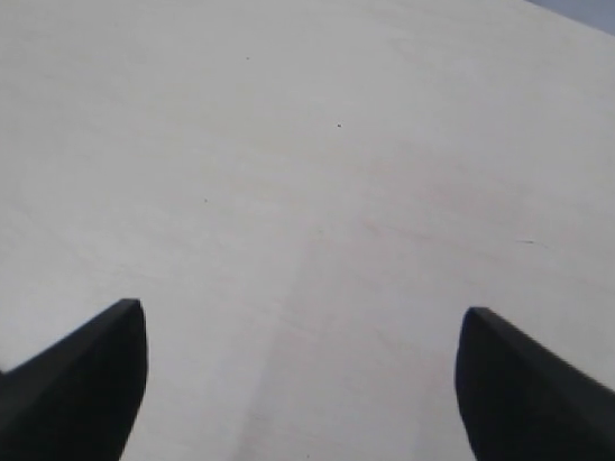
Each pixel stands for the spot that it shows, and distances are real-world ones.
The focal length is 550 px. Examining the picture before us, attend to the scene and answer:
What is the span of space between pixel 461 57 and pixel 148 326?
0.819 ft

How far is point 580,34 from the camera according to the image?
14.89 inches

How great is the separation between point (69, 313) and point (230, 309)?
0.246 feet

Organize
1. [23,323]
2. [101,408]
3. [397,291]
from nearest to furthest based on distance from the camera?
[101,408] → [23,323] → [397,291]

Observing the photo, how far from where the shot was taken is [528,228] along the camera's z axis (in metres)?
0.323

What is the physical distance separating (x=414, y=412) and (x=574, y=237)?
0.141 meters

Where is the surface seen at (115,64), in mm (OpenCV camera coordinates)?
(-107, -92, 301)

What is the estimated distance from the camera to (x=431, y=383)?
284 mm

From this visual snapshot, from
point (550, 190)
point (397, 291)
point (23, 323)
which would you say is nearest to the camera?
point (23, 323)

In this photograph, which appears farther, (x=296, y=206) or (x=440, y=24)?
(x=440, y=24)

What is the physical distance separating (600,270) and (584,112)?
0.103 metres

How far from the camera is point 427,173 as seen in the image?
12.65 inches

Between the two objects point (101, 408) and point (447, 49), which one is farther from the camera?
point (447, 49)

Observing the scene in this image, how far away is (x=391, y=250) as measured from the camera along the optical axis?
0.991 feet

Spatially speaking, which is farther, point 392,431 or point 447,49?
point 447,49

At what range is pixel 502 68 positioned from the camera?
356mm

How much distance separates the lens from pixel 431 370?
0.286 m

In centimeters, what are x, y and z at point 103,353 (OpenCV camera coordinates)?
(-3.5, 2.1, 9.5)

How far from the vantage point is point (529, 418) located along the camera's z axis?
9.1 centimetres

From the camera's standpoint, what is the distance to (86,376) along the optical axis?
3.52 inches

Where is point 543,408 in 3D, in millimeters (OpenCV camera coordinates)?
(36, 27, 87)

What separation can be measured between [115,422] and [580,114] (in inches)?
13.59

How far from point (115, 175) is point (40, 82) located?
0.067 meters
